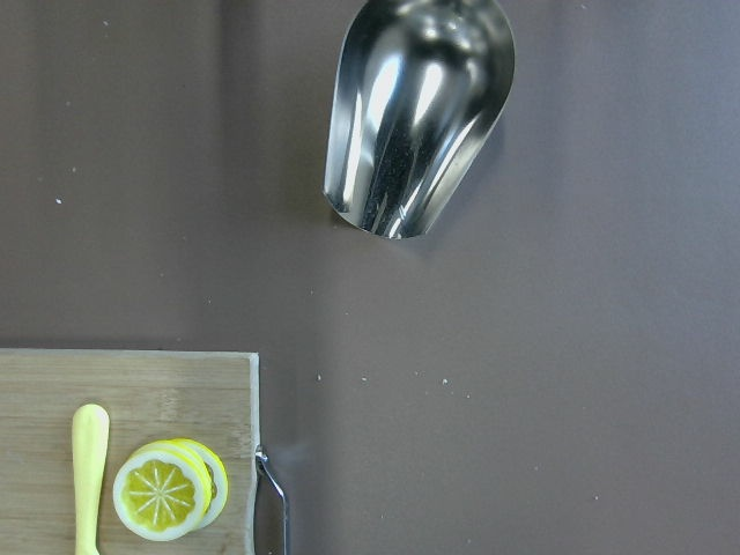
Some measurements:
Give the 3D distance separating the point at 404,158 and the point at 592,93. Round it. Say it as you would aloud.
Answer:
Thirteen centimetres
How far away does the point at 12,458 sit from the point where this was shot? Round it. Say it as you would aloud.
Answer:
Thirty-five centimetres
the depth at the point at 456,522? Round it. Say it as you would aloud.
Answer:
Thirty-five centimetres
How far is the point at 607,281 from the point at 456,522? Round it. Say it as you would aloud.
Answer:
Eighteen centimetres
